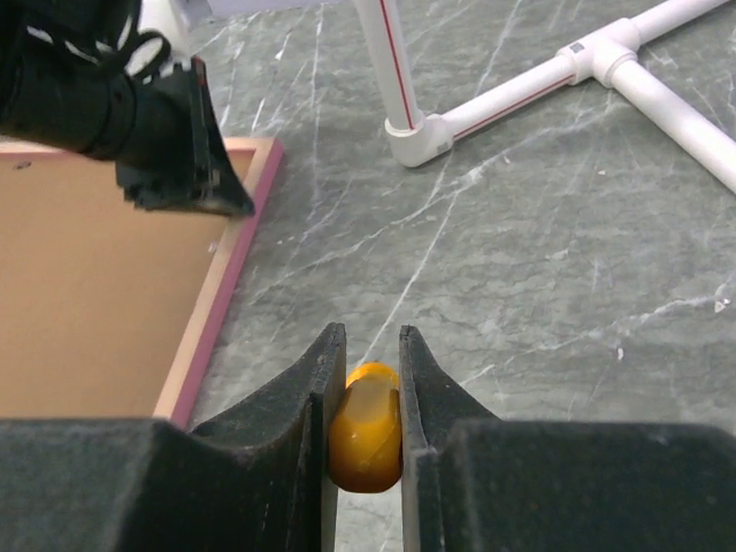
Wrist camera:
Question: Give me the difference in range between the spot at x=415, y=32 and the spot at x=641, y=447, the first being farther. A rough figure will do.
Answer: 20 in

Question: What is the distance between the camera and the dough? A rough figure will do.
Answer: not in frame

Question: In this picture, how far from the camera is the orange handle? A rough figure will do.
Answer: 4 in

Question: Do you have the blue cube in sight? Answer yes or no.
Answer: no

Question: Is the distance from the camera to the spot at x=720, y=198 smaller than the distance from the camera to the spot at x=653, y=488? Answer yes or no.
Answer: no

